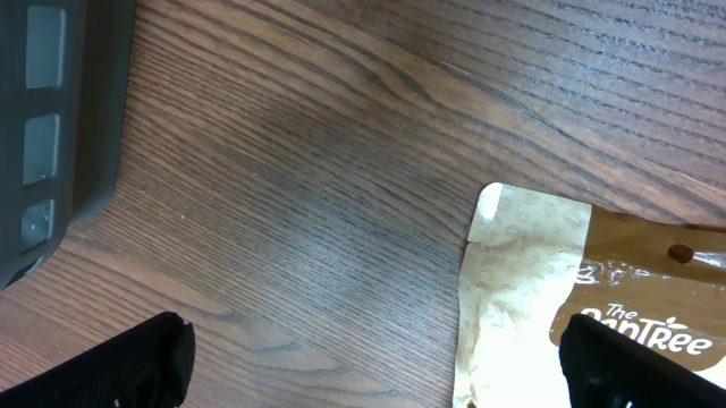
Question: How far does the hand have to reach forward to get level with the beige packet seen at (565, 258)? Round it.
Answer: Around 5 centimetres.

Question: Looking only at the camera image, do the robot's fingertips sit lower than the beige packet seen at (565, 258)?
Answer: Yep.

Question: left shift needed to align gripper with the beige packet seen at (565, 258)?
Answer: Nope.

